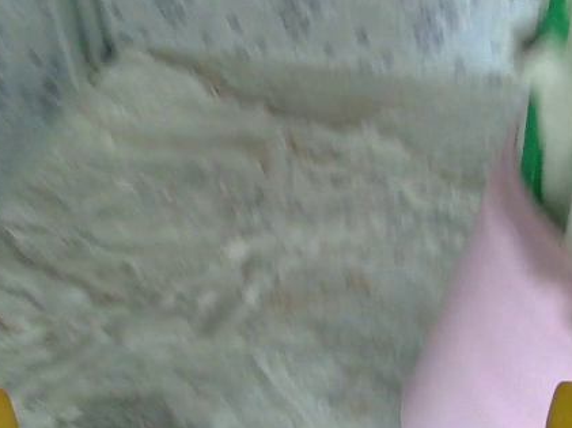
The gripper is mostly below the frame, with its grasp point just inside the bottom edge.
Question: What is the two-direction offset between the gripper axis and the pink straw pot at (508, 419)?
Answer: Right 7.2 cm / down 5.6 cm.

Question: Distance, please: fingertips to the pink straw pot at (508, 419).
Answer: ~10.5 cm.

